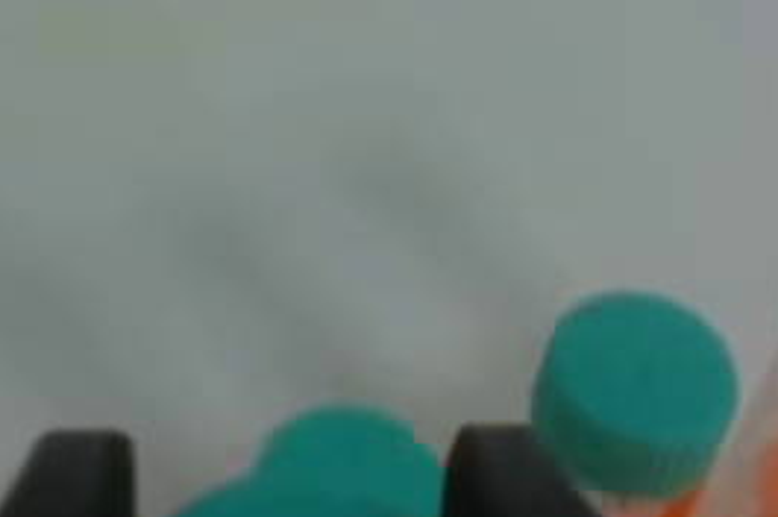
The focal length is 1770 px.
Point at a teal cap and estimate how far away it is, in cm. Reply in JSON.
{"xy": [632, 392], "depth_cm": 18.8}
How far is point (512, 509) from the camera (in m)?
0.10
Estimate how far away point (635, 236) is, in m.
0.38
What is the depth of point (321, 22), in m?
0.41
